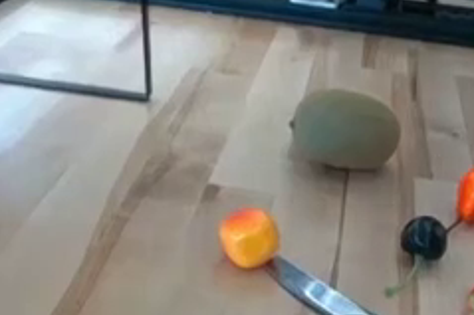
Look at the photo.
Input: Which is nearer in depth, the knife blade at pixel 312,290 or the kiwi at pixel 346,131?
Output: Looks like the knife blade.
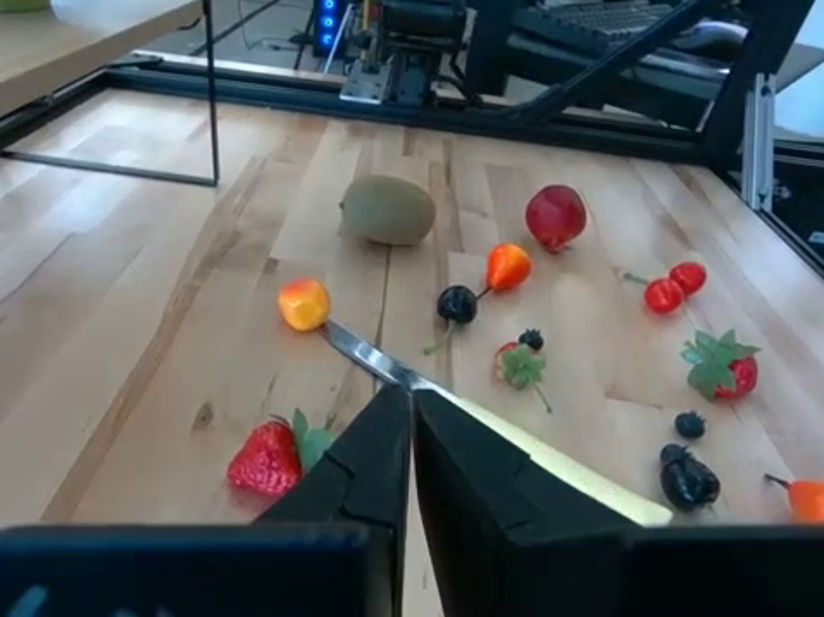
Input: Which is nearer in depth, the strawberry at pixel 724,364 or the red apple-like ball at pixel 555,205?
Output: Looks like the strawberry.
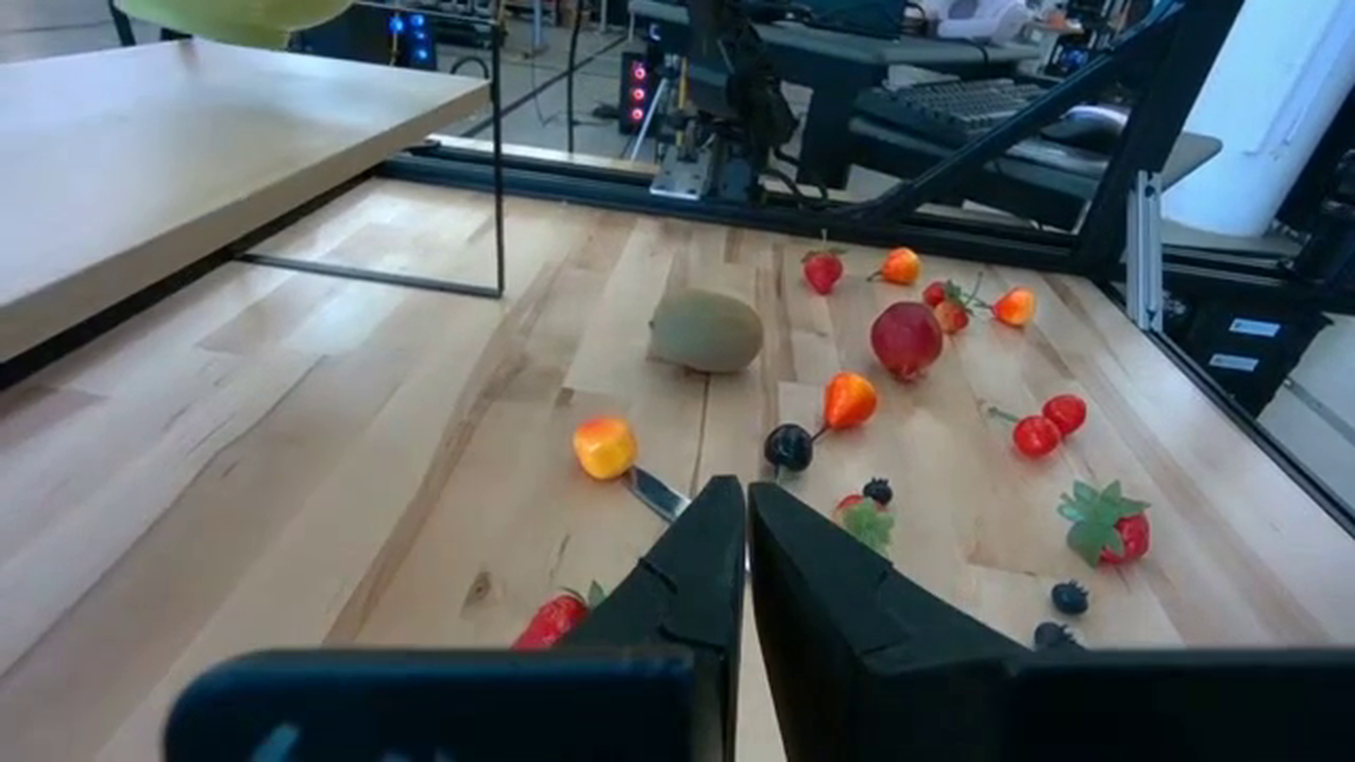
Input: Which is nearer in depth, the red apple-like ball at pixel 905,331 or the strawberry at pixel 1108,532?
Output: Looks like the strawberry.
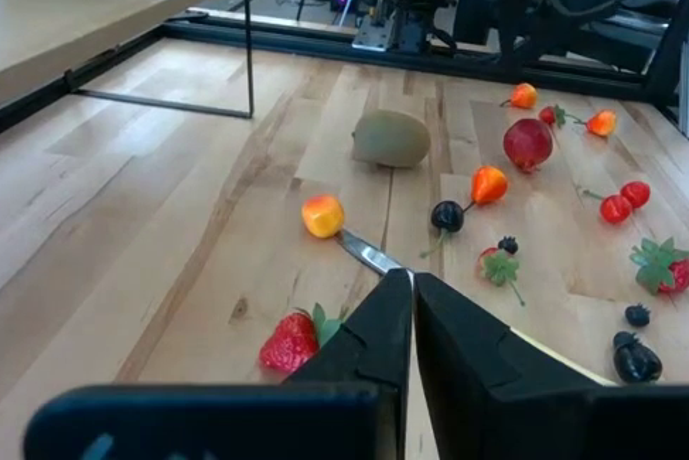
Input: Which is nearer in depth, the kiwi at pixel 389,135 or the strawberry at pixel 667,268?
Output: Looks like the strawberry.
